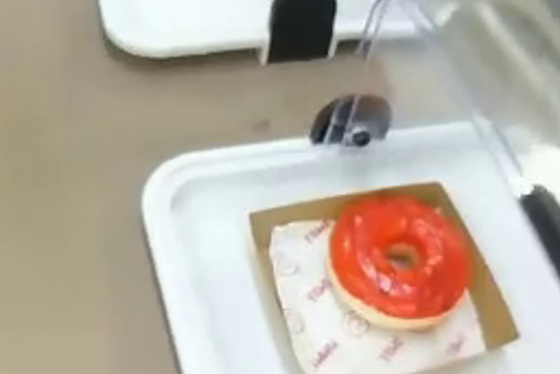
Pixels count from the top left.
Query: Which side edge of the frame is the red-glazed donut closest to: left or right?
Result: right
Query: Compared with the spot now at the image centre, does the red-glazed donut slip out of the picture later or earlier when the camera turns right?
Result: later
